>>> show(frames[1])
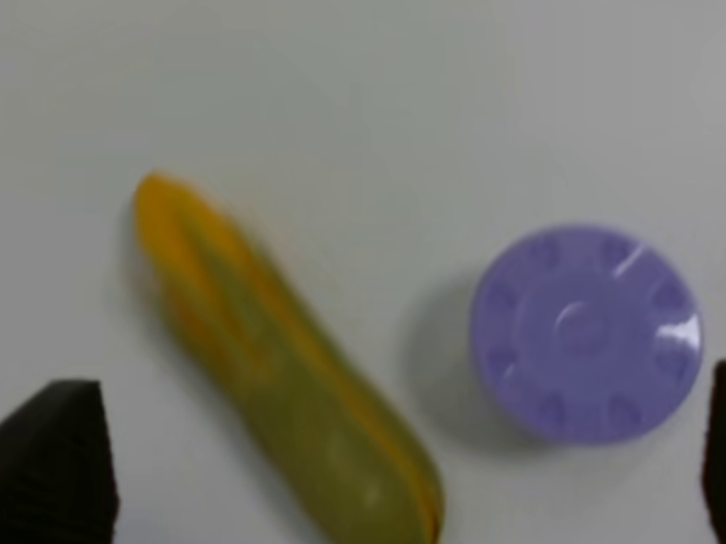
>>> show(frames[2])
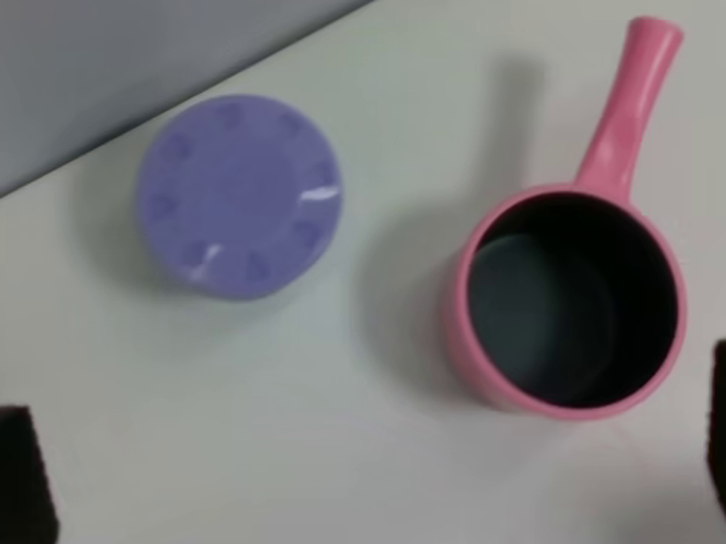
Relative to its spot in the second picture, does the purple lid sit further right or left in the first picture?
right
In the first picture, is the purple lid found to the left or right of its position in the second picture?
right
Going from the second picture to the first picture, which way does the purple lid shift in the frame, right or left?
right
